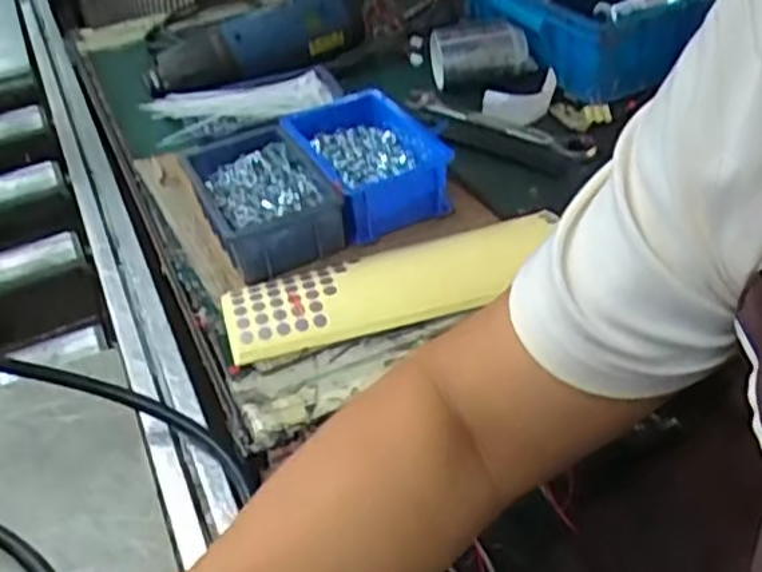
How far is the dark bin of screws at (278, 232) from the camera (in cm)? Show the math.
Edges: (243, 134), (296, 267)
True span ≈ 11.9 cm
Apparent span = √((296 − 243)² + (267 − 134)²) = 143 px
Focal length ≈ 810 px
Distance = focal length × true span / apparent span = 810 × 11.9 / 143 = 67.4 cm
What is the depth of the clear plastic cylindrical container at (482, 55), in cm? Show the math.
Edges: (430, 61), (527, 42)
True span ≈ 10.6 cm
Apparent span = √((527 − 430)² + (61 − 42)²) = 99 px
Distance = focal length × true span / apparent span = 810 × 10.6 / 99 = 86.7 cm
